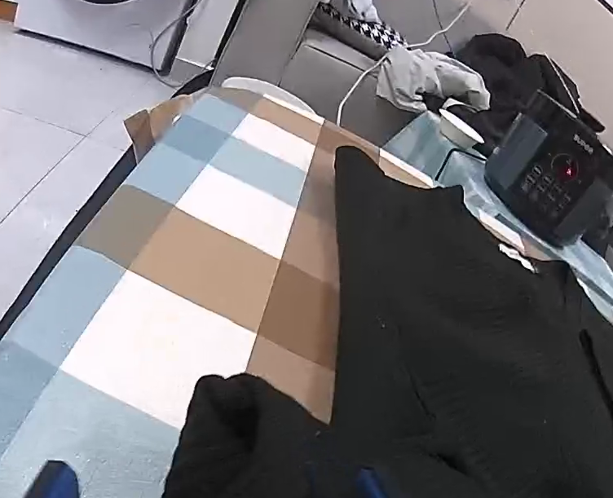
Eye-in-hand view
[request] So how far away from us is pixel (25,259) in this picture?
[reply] Approx. 951 mm
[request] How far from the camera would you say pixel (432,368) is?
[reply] Approx. 284 mm
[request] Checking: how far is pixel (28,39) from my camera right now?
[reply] Approx. 1818 mm
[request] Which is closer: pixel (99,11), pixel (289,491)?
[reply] Pixel (289,491)
